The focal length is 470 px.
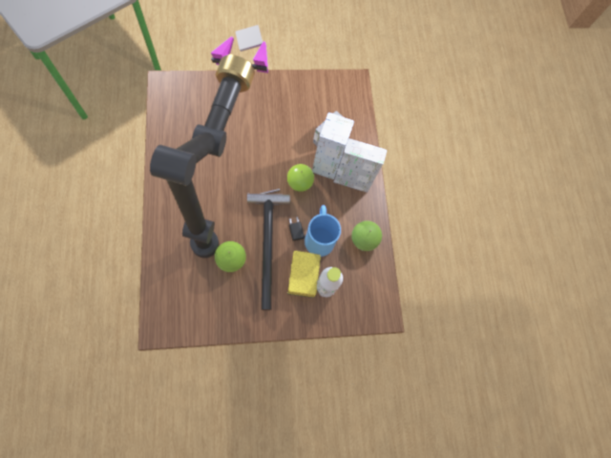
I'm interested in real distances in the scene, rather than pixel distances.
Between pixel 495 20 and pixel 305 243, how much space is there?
74.09 inches

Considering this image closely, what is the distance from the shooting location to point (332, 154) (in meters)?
1.143

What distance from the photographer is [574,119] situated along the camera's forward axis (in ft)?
7.293

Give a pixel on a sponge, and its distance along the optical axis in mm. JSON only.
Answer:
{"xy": [304, 274], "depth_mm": 1141}

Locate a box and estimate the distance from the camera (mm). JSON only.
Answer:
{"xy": [359, 165], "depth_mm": 1140}

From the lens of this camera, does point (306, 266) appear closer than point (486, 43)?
Yes

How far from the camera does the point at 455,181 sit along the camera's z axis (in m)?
2.067

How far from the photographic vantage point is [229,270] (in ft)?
3.691

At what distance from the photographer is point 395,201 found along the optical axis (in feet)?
6.601

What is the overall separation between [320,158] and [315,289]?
330 millimetres

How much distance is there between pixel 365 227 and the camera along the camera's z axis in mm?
1161

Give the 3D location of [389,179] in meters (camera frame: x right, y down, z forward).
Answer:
(0.369, -0.215, 2.042)

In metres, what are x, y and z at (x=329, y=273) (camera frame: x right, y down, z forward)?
(0.054, 0.099, 1.037)

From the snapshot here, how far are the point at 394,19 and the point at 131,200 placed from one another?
5.042ft

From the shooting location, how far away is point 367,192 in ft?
4.152

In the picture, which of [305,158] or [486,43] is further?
[486,43]

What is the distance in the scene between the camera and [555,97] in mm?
2254

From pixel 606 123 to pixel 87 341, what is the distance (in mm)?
2480

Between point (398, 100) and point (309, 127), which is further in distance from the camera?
point (398, 100)

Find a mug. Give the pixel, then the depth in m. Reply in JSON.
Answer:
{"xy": [323, 234], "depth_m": 1.214}
